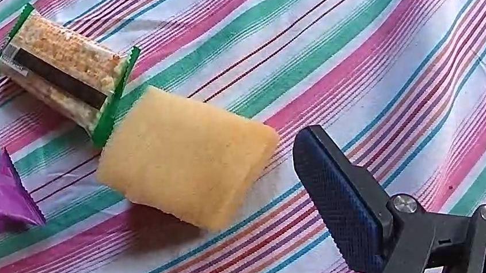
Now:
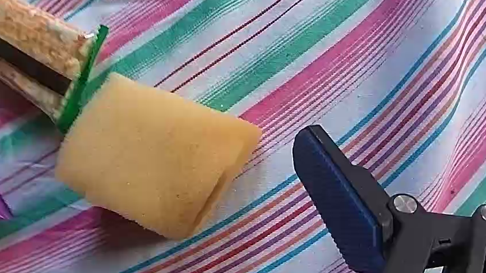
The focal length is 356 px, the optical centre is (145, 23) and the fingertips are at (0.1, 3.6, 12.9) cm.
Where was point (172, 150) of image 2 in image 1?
[204, 150]
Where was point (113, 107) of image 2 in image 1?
[150, 114]
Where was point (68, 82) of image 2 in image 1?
[103, 97]
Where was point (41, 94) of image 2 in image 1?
[77, 108]
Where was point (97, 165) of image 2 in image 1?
[137, 165]
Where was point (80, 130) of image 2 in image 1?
[120, 135]
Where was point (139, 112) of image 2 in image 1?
[174, 117]
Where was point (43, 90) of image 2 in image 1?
[79, 104]
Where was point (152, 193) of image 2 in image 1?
[188, 188]
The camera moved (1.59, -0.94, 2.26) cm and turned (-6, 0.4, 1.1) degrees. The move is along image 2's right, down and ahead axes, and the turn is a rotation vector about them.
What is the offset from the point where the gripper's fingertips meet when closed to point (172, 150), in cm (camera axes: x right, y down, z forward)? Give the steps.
In image 1: (204, 150)
Lens distortion: small
Without the rotation = (204, 150) rotated by (6, -0.4, -1.1) degrees = (202, 108)
Shift in y = 108 − 150 = -42 px
Pixels from centre = 108 − 23 = 85 px
Depth = (focal length × move down − pixels from centre × move ahead) ÷ shift = (356 × (-0.94) − 85 × 2.26) ÷ (-42) = (-334.64 − 192.1) ÷ (-42) = -526.74 ÷ (-42) = 12.5 cm
Right of the camera ≈ 1.0 cm
Down from the camera ≈ 4.7 cm
From the fingertips = (right, down, depth) − fingertips = (1.0, 4.7, 12.5) − (0.1, 3.6, 12.9) = (0.9, 1.1, -0.4) cm
Between the fingers? yes
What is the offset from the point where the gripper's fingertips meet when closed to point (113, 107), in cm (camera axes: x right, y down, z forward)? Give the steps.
In image 1: (150, 114)
Lens distortion: small
Without the rotation = (150, 114) rotated by (6, -0.4, -1.1) degrees = (149, 75)
Shift in x = 149 − 113 = 36 px
Pixels from centre = 149 − 145 = 4 px
Depth = (focal length × move right − pixels from centre × move ahead) ÷ shift = (356 × 1.59 − 4 × 2.26) ÷ 36 = (566.04 − 9.04) ÷ 36 = 557 ÷ 36 = 15.5 cm
Right of the camera = (x − centre x) × depth ÷ focal length = (113 − 145) × 15.5 ÷ 356 = -1.4 cm
Down from the camera = (y − centre y) × depth ÷ focal length = (107 − 23) × 15.5 ÷ 356 = 3.7 cm
From the fingertips = (right, down, depth) − fingertips = (-1.4, 3.7, 15.5) − (0.1, 3.6, 12.9) = (-1.5, 0.1, 2.6) cm
Between the fingers? no
